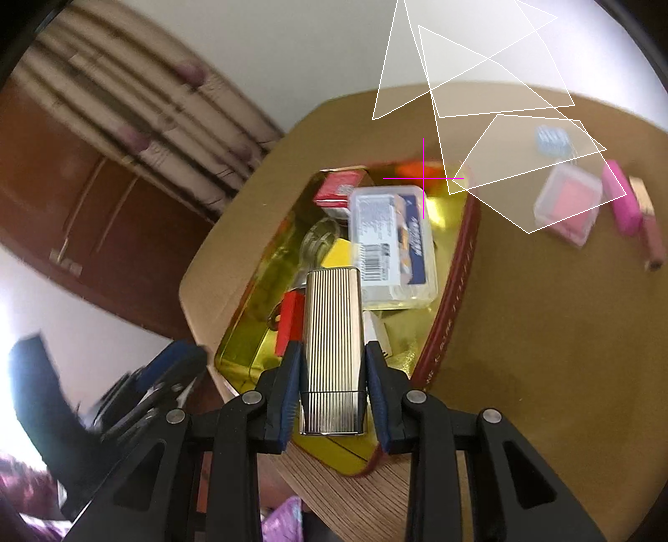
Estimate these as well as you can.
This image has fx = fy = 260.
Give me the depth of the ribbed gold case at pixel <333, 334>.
Roughly 11.4 cm.

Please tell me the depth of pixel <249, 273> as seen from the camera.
Roughly 37.0 cm.

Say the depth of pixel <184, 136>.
Roughly 68.7 cm.

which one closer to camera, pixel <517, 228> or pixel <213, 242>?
Pixel <517, 228>.

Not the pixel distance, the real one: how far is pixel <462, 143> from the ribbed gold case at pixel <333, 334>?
Roughly 30.7 cm.

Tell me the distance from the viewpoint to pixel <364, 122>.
Roughly 42.4 cm.

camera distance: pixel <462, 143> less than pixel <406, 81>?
Yes.

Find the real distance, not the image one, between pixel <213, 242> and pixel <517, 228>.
Roughly 53.1 cm.

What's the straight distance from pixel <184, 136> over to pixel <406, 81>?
Roughly 74.4 cm.

